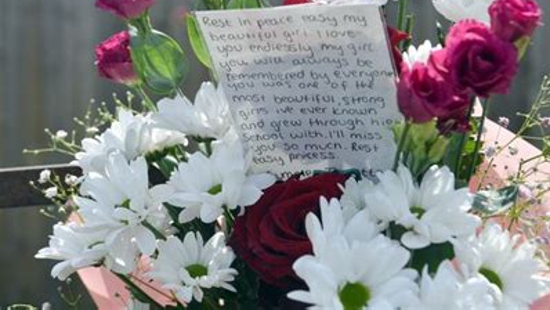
How wide is the handwritten note card, so I know how far to open the claw?
Around 0.099 metres.
Determine whether the pink rose @ [480, 58] is wider than 0.03 metres. True or false?
True.
Does the white daisy flower @ [123, 209] fit in 0.05 metres of space side to side? True or false?
False.
From the camera, how far is the handwritten note card?
Around 0.977 metres.
